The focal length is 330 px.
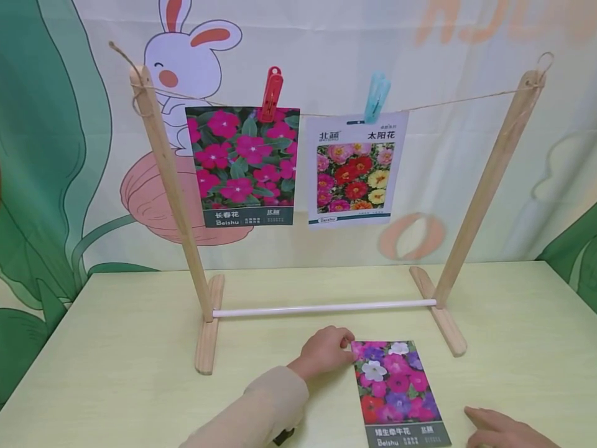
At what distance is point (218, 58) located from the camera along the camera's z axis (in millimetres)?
438

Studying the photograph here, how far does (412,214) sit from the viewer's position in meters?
0.656

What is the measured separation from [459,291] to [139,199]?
0.651 m

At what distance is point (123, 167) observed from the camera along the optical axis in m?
0.535

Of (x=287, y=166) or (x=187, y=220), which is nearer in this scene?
(x=287, y=166)

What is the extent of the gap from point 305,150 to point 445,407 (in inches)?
18.06

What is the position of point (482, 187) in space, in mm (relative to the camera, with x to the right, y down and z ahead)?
(256, -57, 451)

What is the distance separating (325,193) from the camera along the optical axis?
0.418m

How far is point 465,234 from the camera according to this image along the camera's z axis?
50.8 centimetres

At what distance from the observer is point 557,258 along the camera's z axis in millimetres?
717

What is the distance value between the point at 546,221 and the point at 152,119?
2.465ft

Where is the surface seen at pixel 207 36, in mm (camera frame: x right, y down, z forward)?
(-114, -262, 422)

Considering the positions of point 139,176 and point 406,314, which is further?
point 406,314

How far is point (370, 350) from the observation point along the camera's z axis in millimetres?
558

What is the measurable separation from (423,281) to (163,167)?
55.6 cm

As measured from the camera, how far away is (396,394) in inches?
19.57

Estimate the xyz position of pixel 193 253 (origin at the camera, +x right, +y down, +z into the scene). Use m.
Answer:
(-0.148, 0.047, 0.478)

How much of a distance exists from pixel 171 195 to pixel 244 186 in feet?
0.286

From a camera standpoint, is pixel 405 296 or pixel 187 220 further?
pixel 405 296

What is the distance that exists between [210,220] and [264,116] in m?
0.164

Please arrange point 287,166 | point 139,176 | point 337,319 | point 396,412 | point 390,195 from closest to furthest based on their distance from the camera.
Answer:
point 287,166 → point 390,195 → point 396,412 → point 139,176 → point 337,319

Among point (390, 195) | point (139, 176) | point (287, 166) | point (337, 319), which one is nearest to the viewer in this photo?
point (287, 166)

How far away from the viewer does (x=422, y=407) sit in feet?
1.582
